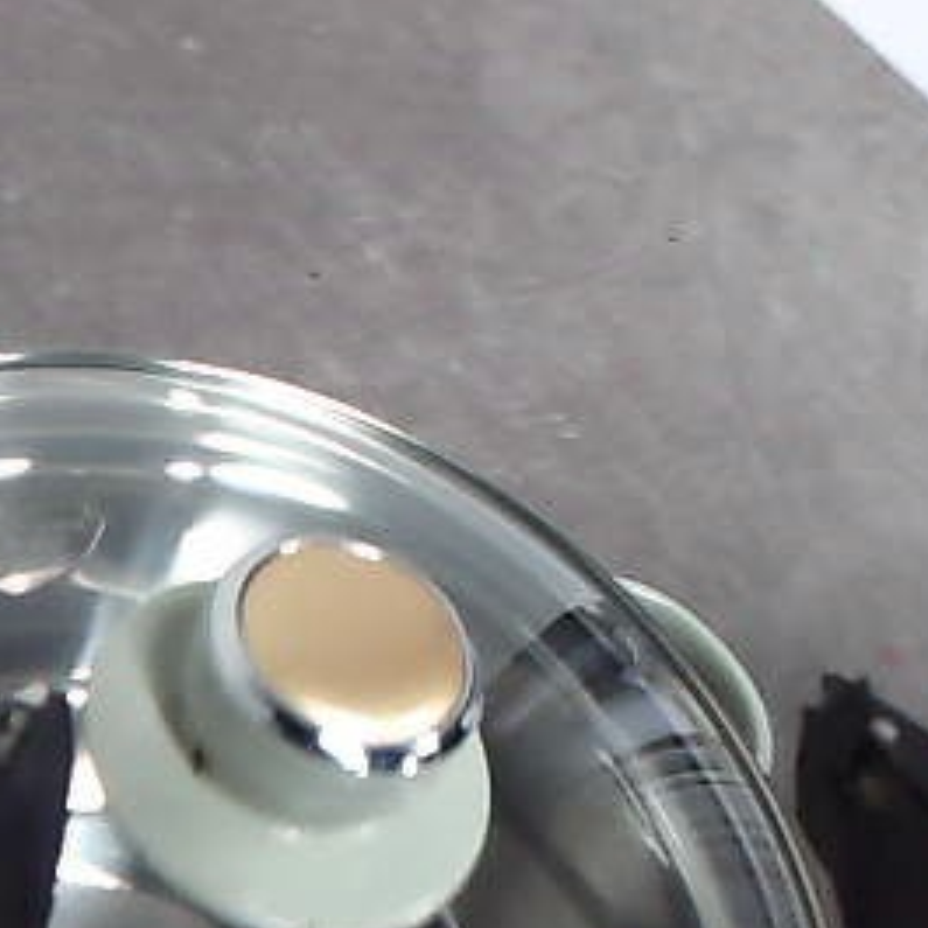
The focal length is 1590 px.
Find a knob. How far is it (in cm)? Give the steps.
Location: (320, 691)
Opposite edges: (98, 766), (474, 726)
Size in the image = √((474 - 98)² + (766 - 726)²) = 378 px
Real size ≈ 6.0 cm
Distance from the camera = focal length · real size / size in the image = 1590 · 6.0 / 378 = 25.2 cm
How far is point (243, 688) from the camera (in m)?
0.241
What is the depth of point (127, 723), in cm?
25.8
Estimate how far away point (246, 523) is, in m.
0.357
